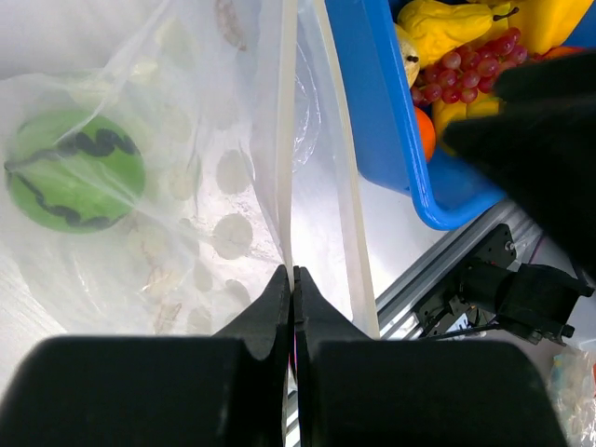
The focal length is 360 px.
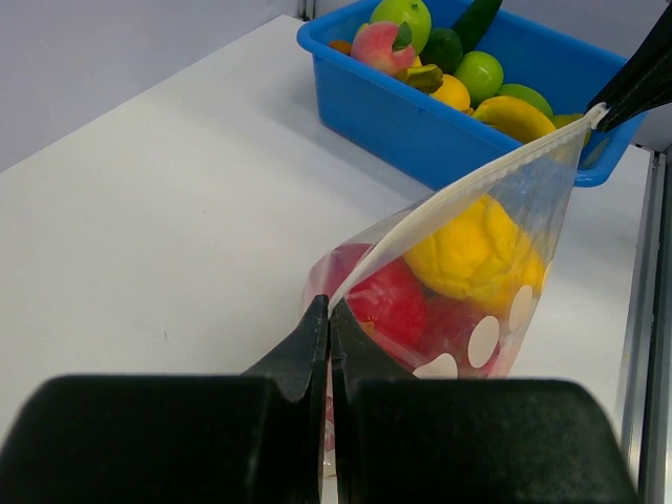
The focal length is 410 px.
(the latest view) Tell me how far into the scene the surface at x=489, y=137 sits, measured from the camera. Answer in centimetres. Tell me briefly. Estimated at 41 cm.
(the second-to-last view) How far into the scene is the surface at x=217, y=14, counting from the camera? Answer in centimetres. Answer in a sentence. The camera is 31 cm from the surface at x=217, y=14.
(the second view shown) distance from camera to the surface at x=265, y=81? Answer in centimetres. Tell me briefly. 65 cm or so.
